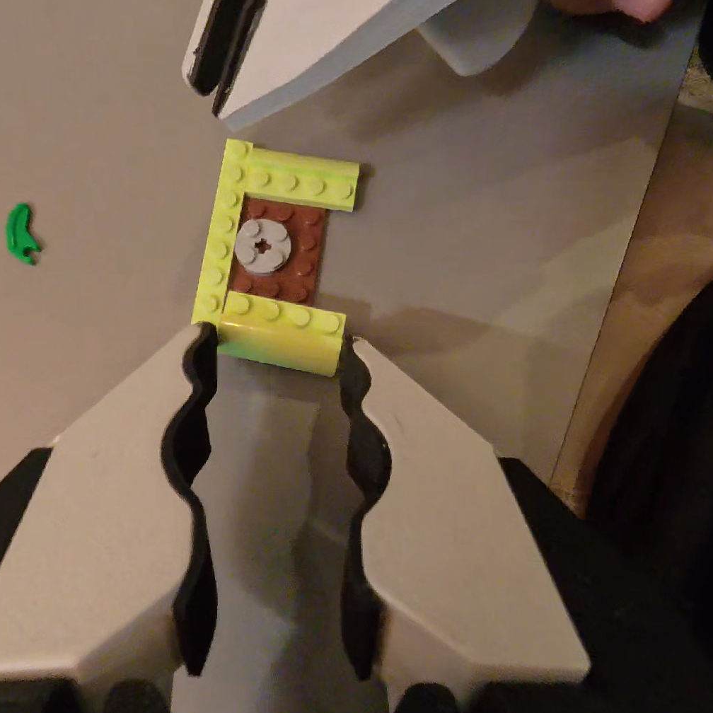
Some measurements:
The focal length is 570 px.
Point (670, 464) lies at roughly 15.8 cm from the camera.
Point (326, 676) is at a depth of 14.1 cm.
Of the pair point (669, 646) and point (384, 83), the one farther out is point (384, 83).
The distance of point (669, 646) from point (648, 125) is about 17.4 cm.
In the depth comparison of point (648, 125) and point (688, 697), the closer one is point (688, 697).
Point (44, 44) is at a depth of 17.8 cm.
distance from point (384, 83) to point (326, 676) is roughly 17.6 cm
